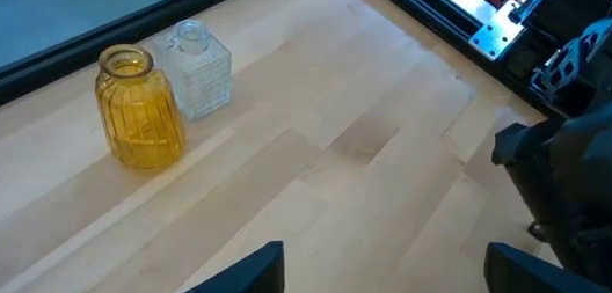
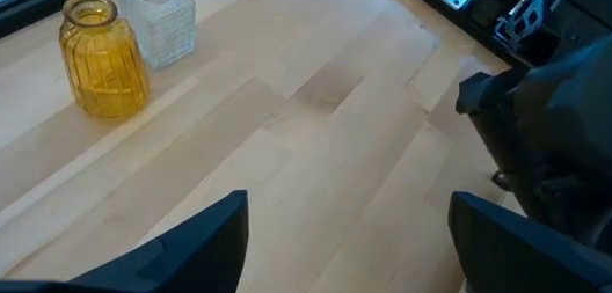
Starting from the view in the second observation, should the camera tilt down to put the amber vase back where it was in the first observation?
no
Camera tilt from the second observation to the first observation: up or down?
up
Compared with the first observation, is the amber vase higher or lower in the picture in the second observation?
higher
